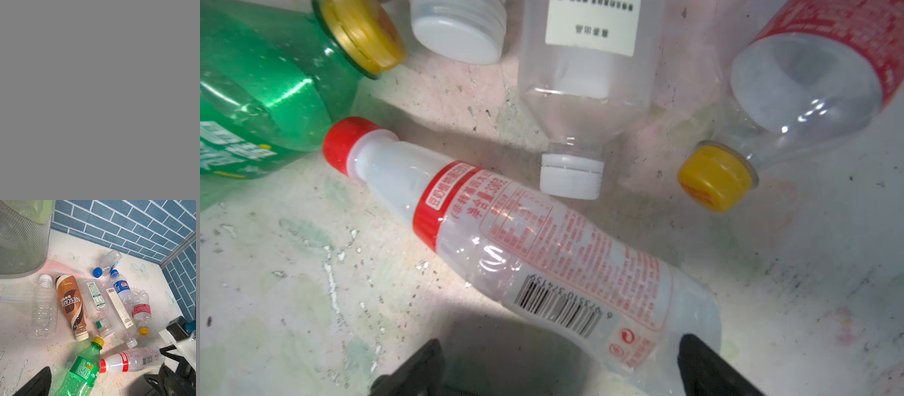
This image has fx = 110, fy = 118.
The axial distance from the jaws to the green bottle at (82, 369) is 8.2 centimetres.
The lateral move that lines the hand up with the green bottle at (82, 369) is 4.1 centimetres to the left.
